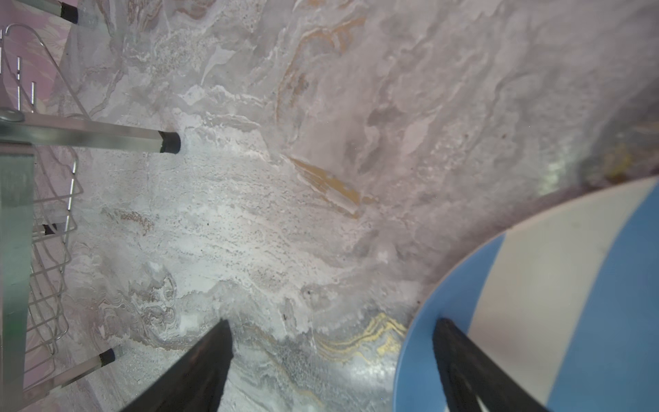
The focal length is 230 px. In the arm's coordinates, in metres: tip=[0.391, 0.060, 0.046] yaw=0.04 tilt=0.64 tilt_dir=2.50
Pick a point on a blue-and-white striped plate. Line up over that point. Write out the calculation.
Blue-and-white striped plate: at (552, 296)
Going straight down, the gripper lands at: (359, 298)
Error right in the picture ≈ 0.074 m
Error up in the picture ≈ 0.020 m
Picture right, in the arm's axes = (cos(yaw), sin(yaw)) = (cos(0.04), sin(0.04)) = (0.999, 0.040)
Picture up, in the arm's axes = (-sin(yaw), cos(yaw)) = (-0.040, 0.999)
Move = error right · picture right + error up · picture up = 0.074 · (0.999, 0.040) + 0.020 · (-0.040, 0.999) = (0.073, 0.023) m
Goal = tip + move = (0.391, 0.060) + (0.073, 0.023) = (0.464, 0.083) m
Distance to move = √(0.073² + 0.023²) = 0.077 m
Already lined up (within 0.02 m)? 0.077 ≥ 0.02, so no
